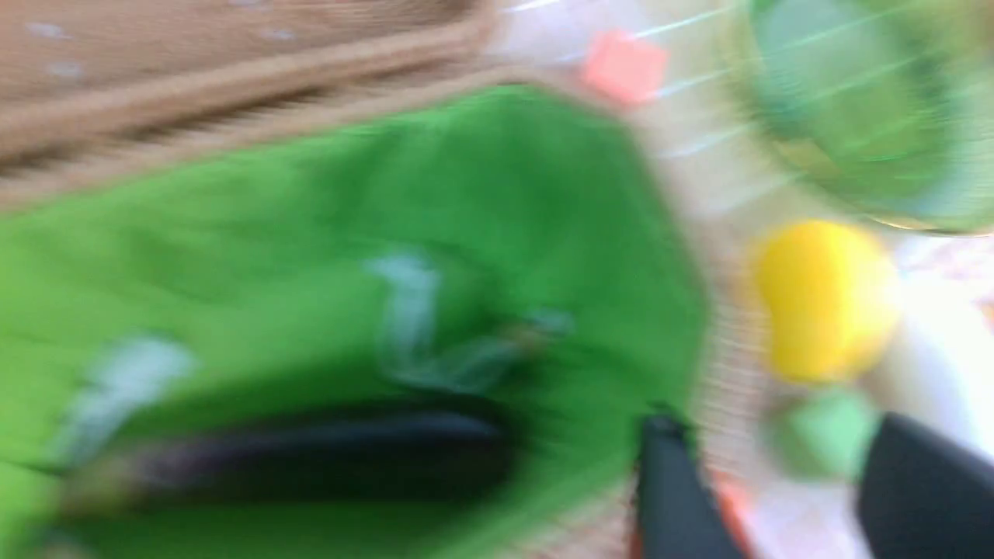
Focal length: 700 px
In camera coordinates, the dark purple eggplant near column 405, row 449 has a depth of 10 in.
